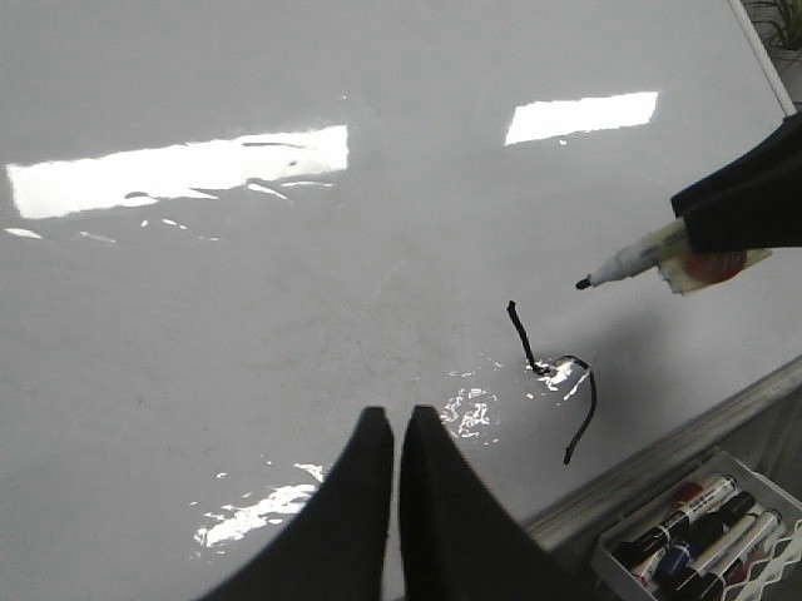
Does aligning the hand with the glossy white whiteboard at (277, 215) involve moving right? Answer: Nope
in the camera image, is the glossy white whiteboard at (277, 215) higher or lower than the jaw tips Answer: Higher
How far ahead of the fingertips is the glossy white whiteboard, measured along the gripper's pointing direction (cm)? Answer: Around 18.8 cm
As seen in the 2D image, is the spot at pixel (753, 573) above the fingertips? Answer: Nope
